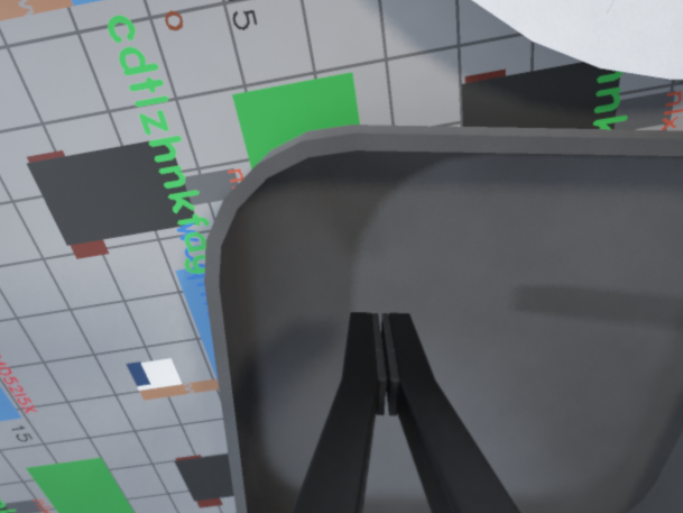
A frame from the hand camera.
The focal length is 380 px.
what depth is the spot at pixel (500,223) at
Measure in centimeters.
14.4cm
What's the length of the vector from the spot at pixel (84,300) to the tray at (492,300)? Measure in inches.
6.6in
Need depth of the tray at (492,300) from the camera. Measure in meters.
0.157m
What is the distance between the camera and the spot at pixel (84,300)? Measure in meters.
0.157m
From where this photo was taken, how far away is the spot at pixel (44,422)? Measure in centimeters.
18.4cm
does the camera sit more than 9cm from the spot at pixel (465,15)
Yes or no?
Yes
